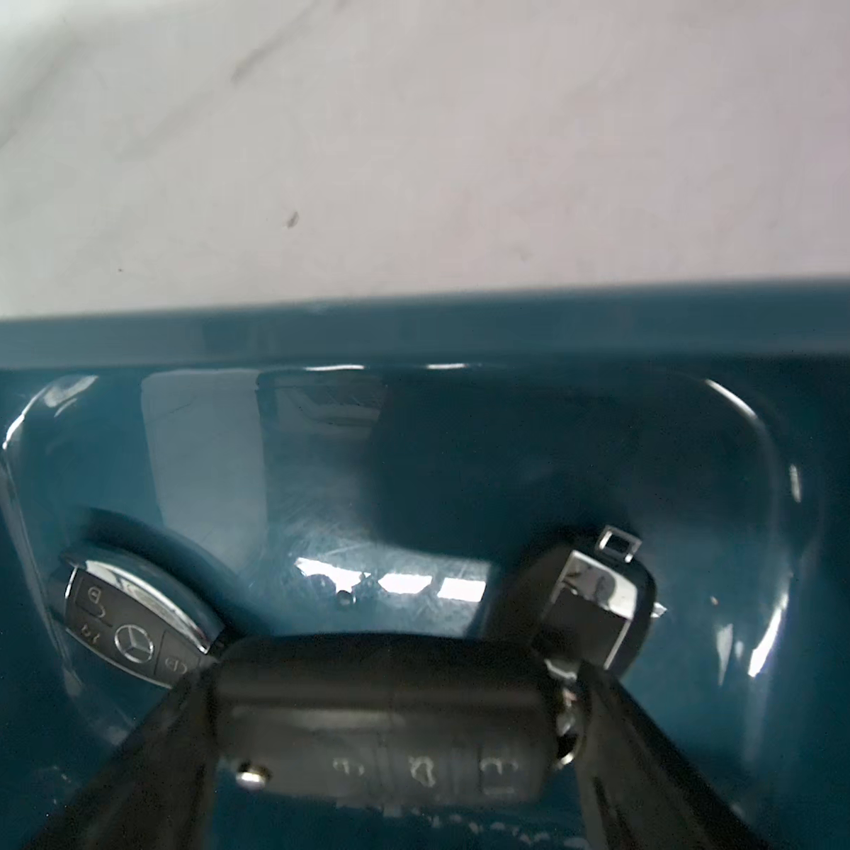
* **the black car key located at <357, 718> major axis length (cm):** 5.8
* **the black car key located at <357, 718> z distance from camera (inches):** 3.2
